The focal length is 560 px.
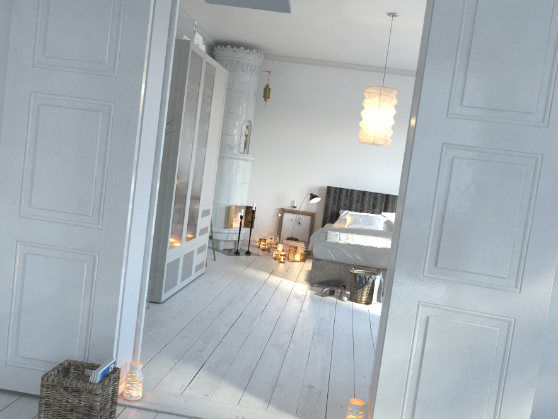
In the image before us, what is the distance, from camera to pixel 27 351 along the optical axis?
2.78 m

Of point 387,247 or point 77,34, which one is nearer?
point 77,34

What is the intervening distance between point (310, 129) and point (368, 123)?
3.02 metres

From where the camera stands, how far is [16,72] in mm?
2682

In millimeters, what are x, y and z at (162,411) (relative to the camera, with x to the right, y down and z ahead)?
(-581, 1005, 2806)

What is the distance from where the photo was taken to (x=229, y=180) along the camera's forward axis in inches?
300

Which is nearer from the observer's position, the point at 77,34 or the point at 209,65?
the point at 77,34

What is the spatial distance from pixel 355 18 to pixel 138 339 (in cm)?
392

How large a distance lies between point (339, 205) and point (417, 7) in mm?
3558

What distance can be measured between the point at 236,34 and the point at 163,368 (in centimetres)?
487

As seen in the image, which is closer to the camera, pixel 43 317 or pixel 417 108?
pixel 417 108

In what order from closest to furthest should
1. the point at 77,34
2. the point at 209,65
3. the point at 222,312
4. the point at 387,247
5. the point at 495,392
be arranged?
1. the point at 495,392
2. the point at 77,34
3. the point at 222,312
4. the point at 209,65
5. the point at 387,247

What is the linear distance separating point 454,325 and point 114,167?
5.65 ft

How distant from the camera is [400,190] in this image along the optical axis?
9.32 feet

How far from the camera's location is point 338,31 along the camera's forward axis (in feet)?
20.4

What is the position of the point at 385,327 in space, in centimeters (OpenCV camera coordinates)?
(51, 56, 264)

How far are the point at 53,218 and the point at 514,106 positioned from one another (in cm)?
217

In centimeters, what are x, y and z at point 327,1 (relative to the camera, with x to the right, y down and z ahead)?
(45, -191, 513)

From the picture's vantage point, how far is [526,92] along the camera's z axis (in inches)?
92.5

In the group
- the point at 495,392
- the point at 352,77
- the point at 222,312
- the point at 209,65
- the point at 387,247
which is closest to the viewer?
the point at 495,392

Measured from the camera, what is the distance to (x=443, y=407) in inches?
98.8

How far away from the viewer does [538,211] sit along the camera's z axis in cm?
236

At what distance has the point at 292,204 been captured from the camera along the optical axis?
828 centimetres
